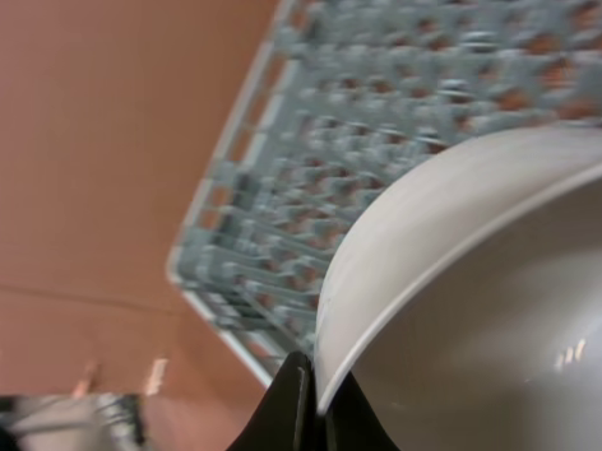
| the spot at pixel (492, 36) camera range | 377 millimeters |
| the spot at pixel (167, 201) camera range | 594 millimeters |
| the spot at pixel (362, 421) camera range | 63 millimeters |
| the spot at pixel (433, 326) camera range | 148 millimeters |
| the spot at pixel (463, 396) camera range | 148 millimeters |
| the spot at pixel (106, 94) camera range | 501 millimeters |
